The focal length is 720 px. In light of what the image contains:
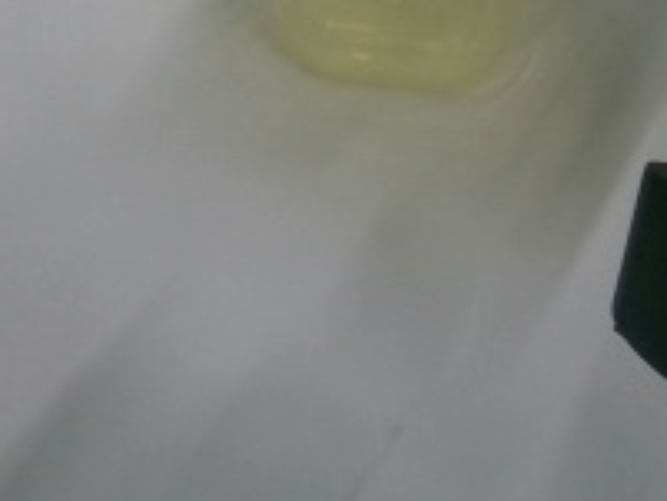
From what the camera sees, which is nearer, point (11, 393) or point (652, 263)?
point (652, 263)

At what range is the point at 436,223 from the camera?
0.516ft

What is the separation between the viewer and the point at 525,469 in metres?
0.134

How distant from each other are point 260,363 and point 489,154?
74 millimetres

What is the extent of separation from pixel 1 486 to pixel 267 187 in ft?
0.253

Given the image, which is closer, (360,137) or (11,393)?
(11,393)

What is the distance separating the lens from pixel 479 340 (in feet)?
0.475

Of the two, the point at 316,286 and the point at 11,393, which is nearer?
the point at 11,393

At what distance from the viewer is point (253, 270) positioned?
5.66 inches

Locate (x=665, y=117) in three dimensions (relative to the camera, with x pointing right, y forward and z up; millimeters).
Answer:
(80, 185, 33)

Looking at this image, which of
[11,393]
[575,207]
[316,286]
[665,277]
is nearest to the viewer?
[665,277]

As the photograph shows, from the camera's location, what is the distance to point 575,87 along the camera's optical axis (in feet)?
0.608

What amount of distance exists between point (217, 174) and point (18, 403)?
2.42 inches

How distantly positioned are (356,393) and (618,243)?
2.72 inches

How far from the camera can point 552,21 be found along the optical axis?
19.7cm

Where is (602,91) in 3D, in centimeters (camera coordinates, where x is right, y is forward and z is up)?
(6.6, 18.6, 4.0)

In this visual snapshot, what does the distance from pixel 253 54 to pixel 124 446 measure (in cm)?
9.8

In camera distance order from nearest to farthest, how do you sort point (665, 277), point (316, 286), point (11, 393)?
point (665, 277) → point (11, 393) → point (316, 286)

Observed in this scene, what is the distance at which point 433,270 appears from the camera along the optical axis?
0.495 feet

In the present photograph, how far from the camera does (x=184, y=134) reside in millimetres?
158

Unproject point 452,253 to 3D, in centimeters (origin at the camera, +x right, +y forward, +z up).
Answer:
(2.4, 15.4, 0.0)

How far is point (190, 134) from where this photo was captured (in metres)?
0.158

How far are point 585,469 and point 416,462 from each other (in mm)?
30
